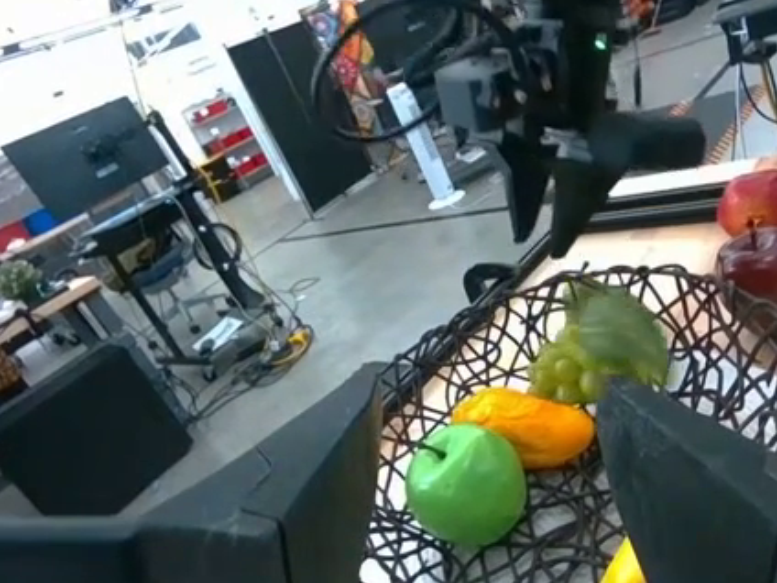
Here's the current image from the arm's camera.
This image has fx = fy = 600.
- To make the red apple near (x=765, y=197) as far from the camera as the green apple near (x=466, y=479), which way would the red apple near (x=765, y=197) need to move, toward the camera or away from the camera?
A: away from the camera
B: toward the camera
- B: toward the camera
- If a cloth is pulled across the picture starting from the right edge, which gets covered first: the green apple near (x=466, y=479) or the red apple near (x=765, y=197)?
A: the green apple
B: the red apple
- B: the red apple
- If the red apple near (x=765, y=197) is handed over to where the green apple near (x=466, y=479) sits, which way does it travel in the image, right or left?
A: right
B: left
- B: left
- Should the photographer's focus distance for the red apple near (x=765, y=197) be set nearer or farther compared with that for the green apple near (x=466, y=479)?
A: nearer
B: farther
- B: farther
